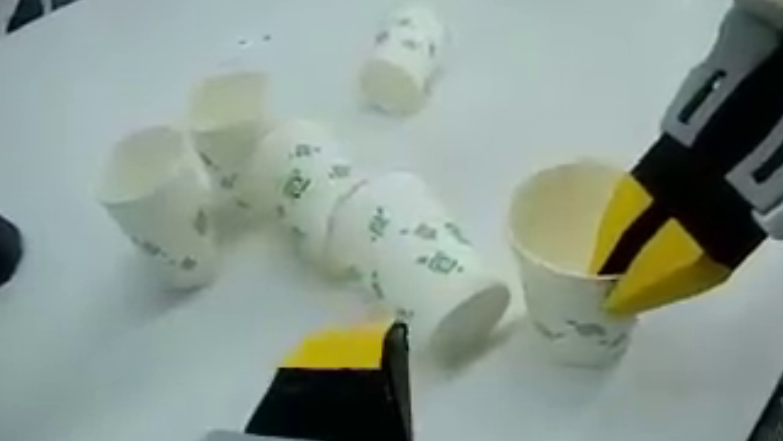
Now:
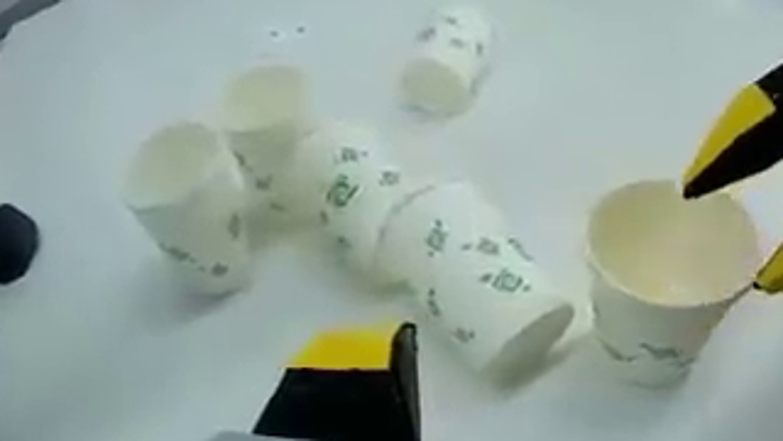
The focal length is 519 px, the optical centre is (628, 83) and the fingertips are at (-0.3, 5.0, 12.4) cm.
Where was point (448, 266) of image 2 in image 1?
[389, 250]
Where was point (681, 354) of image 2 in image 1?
[607, 331]
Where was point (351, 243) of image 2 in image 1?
[304, 233]
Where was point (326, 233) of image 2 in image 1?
[283, 225]
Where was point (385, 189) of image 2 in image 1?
[334, 182]
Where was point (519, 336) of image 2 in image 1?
[452, 315]
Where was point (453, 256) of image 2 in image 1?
[393, 240]
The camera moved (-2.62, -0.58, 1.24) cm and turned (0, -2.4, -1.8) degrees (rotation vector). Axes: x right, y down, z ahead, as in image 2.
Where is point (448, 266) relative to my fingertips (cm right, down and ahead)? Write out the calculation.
Same point in image 1: (389, 250)
Lens distortion: too large to triangulate
Depth by eye ~ 20.8 cm
Right of the camera ~ -7.9 cm
Down from the camera ~ 8.0 cm
Offset = (right, down, depth) - fingertips = (-7.9, 8.0, 20.8) - (-0.3, 5.0, 12.4) = (-7.6, 3.0, 8.4) cm
If I closed now, would that point be between the fingertips? no
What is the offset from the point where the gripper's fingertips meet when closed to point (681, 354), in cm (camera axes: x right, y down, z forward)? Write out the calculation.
Same point in image 1: (607, 331)
Lens distortion: too large to triangulate
Depth by eye ~ 20.2 cm
Right of the camera ~ 2.3 cm
Down from the camera ~ 11.7 cm
Offset = (right, down, depth) - fingertips = (2.3, 11.7, 20.2) - (-0.3, 5.0, 12.4) = (2.6, 6.7, 7.8) cm
If I closed now, would that point be between the fingertips? no
